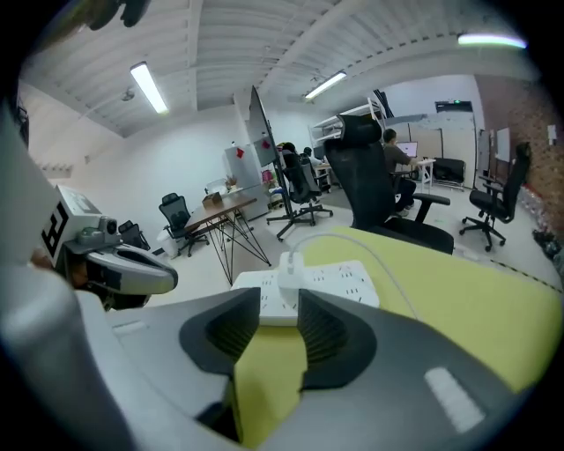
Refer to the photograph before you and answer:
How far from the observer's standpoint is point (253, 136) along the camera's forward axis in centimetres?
177.5

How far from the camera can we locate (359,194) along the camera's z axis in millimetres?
606

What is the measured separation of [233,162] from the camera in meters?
2.245

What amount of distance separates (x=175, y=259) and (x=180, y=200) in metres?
1.110

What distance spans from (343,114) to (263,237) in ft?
10.776

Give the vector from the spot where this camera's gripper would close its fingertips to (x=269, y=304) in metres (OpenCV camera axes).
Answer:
(-0.010, 0.062, 0.062)

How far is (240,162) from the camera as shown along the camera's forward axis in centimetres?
231.3

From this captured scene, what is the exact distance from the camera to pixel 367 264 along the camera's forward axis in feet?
0.711

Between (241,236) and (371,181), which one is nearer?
(371,181)

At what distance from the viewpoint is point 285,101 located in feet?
9.438

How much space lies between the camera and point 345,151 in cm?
59.2

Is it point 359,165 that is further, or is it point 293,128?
point 293,128

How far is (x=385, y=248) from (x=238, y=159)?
8.527 feet

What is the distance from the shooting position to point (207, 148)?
2.393 meters

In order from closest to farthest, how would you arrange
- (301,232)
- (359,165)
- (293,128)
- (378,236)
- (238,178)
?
(378,236) → (359,165) → (301,232) → (238,178) → (293,128)

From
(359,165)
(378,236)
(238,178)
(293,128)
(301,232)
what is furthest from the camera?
(293,128)

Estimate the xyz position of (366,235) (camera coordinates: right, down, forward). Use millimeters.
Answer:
(209, 32, 295)

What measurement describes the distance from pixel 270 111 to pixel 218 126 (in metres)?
1.359

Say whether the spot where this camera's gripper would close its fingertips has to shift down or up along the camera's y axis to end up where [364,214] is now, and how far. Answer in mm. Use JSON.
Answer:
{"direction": "up", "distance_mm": 95}

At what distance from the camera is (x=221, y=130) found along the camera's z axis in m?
2.424

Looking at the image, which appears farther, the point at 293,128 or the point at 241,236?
the point at 293,128

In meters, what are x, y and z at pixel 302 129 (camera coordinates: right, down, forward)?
(0.605, -2.687, 3.323)

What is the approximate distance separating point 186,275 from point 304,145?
4.028m

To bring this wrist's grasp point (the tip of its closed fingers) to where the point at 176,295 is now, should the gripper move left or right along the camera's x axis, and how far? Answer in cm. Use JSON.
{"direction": "left", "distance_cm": 123.0}

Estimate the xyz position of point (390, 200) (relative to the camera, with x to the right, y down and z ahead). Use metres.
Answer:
(0.696, -0.142, 0.701)

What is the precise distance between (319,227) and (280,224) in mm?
702

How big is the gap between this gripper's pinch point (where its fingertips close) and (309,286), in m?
0.096
